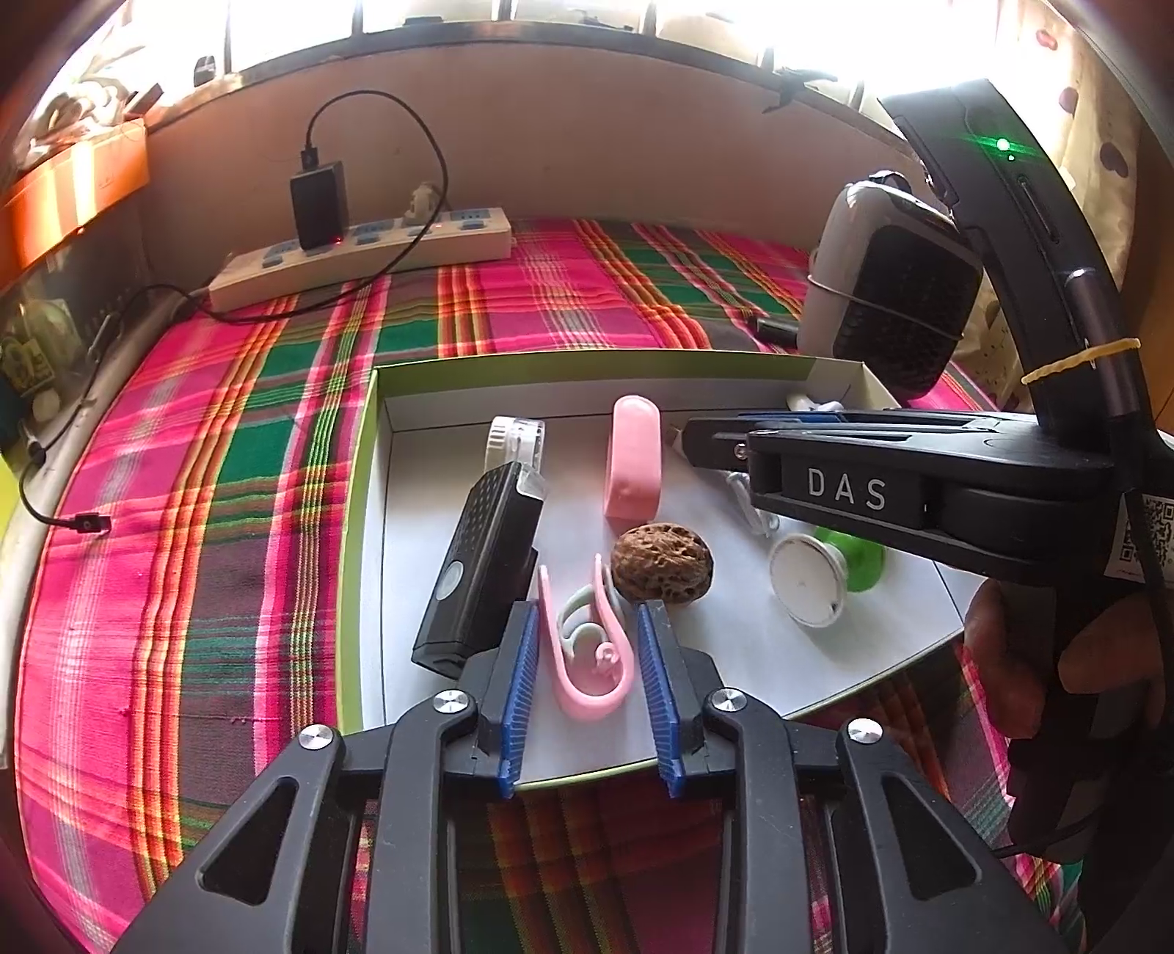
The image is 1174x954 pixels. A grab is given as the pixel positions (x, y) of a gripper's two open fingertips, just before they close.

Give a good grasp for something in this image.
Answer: [[568, 738], [588, 826]]

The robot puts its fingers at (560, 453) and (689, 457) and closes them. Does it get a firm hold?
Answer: Yes

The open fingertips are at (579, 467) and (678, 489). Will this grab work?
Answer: Yes

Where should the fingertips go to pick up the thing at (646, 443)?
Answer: [[577, 471], [677, 482]]

